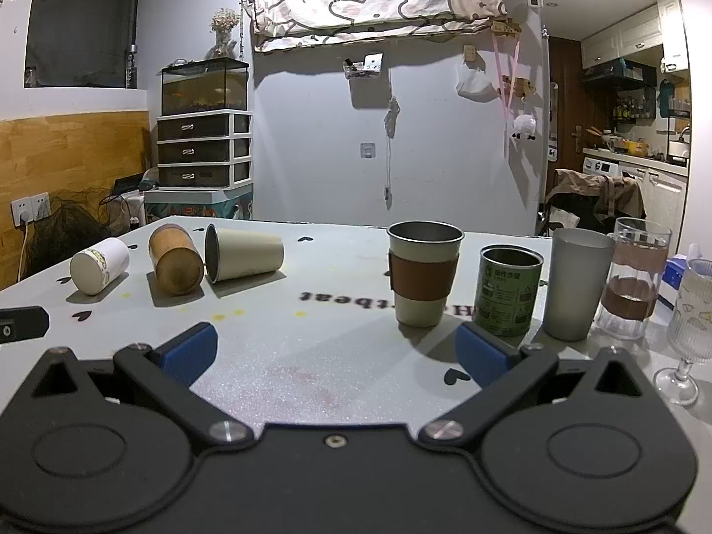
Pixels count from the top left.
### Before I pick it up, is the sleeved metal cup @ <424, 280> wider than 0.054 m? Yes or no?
Yes

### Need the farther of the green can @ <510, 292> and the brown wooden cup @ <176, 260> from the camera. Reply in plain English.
Checking the green can @ <510, 292> against the brown wooden cup @ <176, 260>, the farther from the camera turns out to be the brown wooden cup.

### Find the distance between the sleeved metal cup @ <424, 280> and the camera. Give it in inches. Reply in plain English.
From the viewpoint of this photo, the sleeved metal cup @ <424, 280> is 14.4 in away.

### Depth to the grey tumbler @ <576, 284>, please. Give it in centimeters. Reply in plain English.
Seen from the camera, the grey tumbler @ <576, 284> lies at a depth of 31.7 cm.

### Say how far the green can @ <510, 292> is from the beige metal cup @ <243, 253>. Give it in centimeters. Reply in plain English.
distance from the green can @ <510, 292> to the beige metal cup @ <243, 253> is roughly 33.8 cm

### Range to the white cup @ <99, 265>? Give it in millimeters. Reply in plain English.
The camera is separated from the white cup @ <99, 265> by 427 mm.

